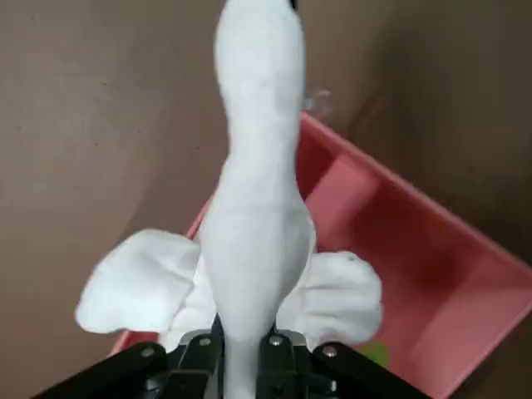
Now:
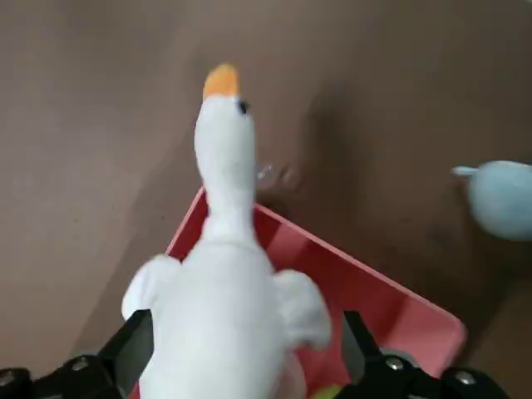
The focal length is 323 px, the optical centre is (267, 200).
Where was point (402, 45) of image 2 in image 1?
out of view
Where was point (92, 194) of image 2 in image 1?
[118, 115]
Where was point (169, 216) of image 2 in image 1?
[207, 147]
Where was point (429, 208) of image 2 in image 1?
[500, 157]
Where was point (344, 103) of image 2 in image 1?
[423, 26]
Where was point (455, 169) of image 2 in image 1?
out of view
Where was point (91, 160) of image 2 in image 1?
[116, 74]
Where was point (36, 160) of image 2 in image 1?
[50, 70]
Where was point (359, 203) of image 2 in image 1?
[423, 146]
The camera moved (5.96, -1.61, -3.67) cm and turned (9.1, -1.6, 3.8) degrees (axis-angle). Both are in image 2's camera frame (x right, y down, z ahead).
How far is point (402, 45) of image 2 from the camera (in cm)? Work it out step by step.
Same point in image 1: out of view, so can't triangulate
Estimated depth ~ 34.6 cm
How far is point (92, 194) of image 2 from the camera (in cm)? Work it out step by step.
Same point in image 1: (118, 115)
Lens distortion: small
With the camera's turn undone = (118, 115) rotated by (-9.1, 1.6, -3.8) degrees = (129, 178)
Disparity in x = 129 - 92 = 37 px
Pixels from centre = 129 - 267 = -138 px
Depth = (focal length * move right - pixels from centre * move ahead) / disparity = (323 * 5.96 - (-138) * (-3.67)) / 37 = (1925.08 - 506.46) / 37 = 1418.62 / 37 = 38.3 cm
